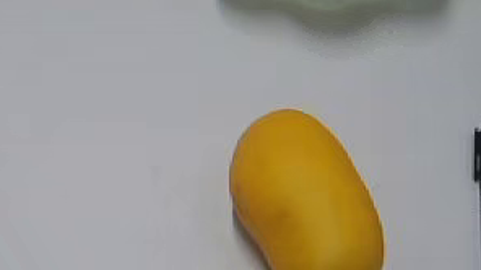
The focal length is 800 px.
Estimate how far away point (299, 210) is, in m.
0.38
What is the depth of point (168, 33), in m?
0.54
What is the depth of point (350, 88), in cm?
50.5
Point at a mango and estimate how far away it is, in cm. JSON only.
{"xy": [304, 204], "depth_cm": 37.8}
